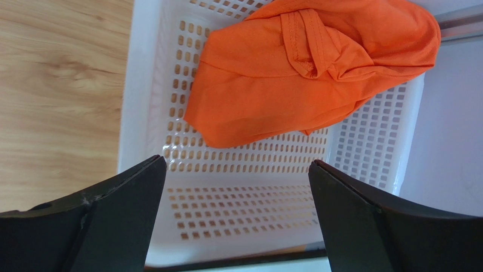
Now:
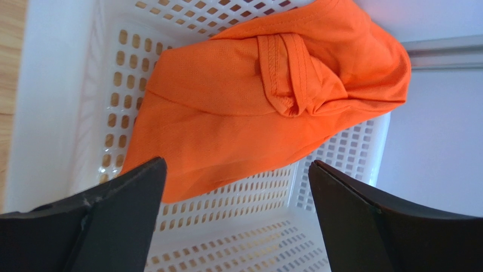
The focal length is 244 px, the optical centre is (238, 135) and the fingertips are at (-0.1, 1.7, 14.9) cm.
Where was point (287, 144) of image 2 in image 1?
[313, 106]
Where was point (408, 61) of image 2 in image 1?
[435, 26]
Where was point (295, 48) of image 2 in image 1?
[311, 21]
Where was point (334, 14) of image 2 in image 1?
out of view
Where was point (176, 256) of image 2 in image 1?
[212, 191]
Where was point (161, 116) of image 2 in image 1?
[208, 81]
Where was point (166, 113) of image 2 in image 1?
[212, 79]
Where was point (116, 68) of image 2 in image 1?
[178, 47]
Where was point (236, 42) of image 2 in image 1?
[264, 21]
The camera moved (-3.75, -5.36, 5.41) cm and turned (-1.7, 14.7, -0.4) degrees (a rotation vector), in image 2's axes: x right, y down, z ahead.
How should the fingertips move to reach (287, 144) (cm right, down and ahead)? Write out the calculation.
Same point in image 1: (313, 106)
Lens distortion: small
Without the rotation = (313, 106) rotated by (1.7, -14.7, 0.4) degrees = (249, 100)
Disparity in y = 100 - 144 = -44 px
Pixels from centre = 100 - 135 = -35 px
Depth = (focal length * move down - pixels from centre * move ahead) / disparity = (244 * (-5.36) - (-35) * 5.41) / (-44) = (-1307.84 - (-189.35)) / (-44) = -1118.49 / (-44) = 25.4 cm
Right of the camera = (x - centre x) * depth / focal length = (287 - 238) * 25.4 / 244 = 5.1 cm
Down from the camera = (y - centre y) * depth / focal length = (144 - 135) * 25.4 / 244 = 0.9 cm
From the fingertips = (right, down, depth) - fingertips = (5.1, 0.9, 25.4) - (-0.1, 1.7, 14.9) = (5.2, -0.8, 10.5) cm
Is that point where the fingertips would close? no
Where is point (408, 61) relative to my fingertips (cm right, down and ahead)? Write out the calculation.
Same point in image 1: (435, 26)
Lens distortion: small
Without the rotation = (435, 26) rotated by (1.7, -14.7, 0.4) degrees = (350, 35)
Disparity in x = 350 - 408 = -58 px
Pixels from centre = 350 - 238 = 112 px
Depth = (focal length * move right - pixels from centre * move ahead) / disparity = (244 * (-3.75) - 112 * 5.41) / (-58) = (-915 - 605.92) / (-58) = -1520.92 / (-58) = 26.2 cm
Right of the camera ~ 18.5 cm
Down from the camera ~ -8.0 cm
From the fingertips = (right, down, depth) - fingertips = (18.5, -8.0, 26.2) - (-0.1, 1.7, 14.9) = (18.6, -9.7, 11.3) cm
Is that point where the fingertips would close? no
